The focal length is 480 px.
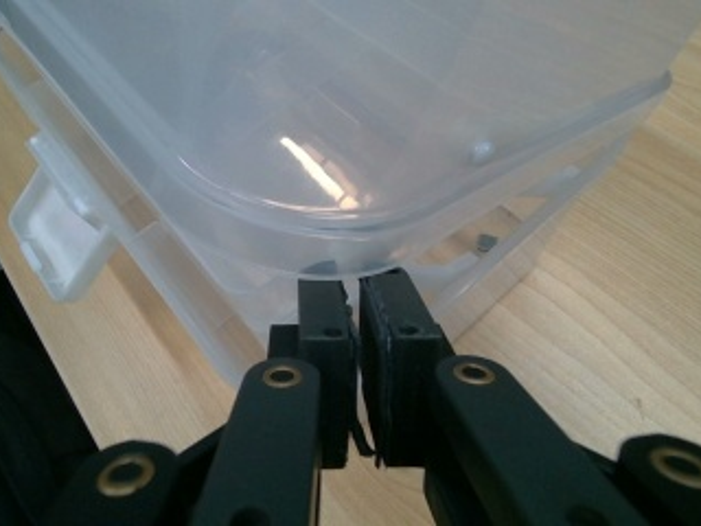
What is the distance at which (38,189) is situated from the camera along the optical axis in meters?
0.23

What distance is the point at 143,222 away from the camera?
0.19 meters

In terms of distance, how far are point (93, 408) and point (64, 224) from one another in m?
0.10

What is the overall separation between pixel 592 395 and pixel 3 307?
364 millimetres

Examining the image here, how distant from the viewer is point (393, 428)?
7.7 cm

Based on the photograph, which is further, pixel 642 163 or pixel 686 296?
pixel 642 163

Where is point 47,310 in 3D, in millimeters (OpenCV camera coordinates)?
(-189, 29, 279)

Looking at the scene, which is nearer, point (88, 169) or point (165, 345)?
point (88, 169)

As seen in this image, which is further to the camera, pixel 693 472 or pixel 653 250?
pixel 653 250

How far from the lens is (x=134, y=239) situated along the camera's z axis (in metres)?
0.18

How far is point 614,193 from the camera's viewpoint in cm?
29.5

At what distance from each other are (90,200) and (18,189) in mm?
195

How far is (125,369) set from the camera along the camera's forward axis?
259 millimetres

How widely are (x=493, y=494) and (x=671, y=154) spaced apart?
0.32m

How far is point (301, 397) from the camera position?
0.209 feet

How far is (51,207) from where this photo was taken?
0.23 meters

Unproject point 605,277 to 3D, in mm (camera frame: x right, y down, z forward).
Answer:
(137, 8, 270)

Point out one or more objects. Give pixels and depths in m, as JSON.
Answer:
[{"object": "white latch", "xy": [58, 239], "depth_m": 0.224}]
